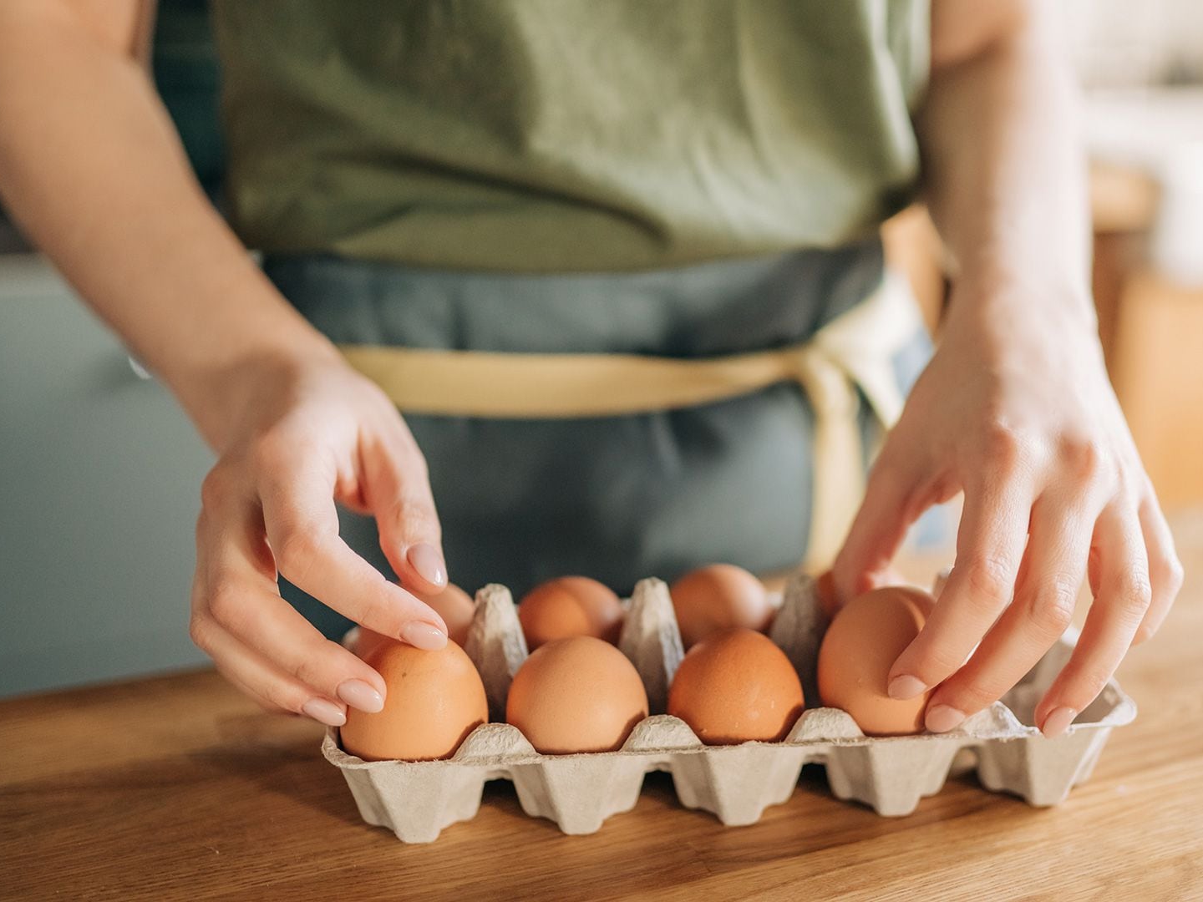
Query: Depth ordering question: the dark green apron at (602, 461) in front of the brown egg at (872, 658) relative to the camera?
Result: No.
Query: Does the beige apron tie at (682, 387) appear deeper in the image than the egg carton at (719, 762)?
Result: Yes.
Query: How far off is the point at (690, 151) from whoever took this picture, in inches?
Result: 25.7 in.
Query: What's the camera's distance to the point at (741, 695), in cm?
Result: 50.1 cm.
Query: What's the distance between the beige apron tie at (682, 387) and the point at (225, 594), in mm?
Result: 248 mm.
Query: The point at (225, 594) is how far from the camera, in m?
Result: 0.477 m.
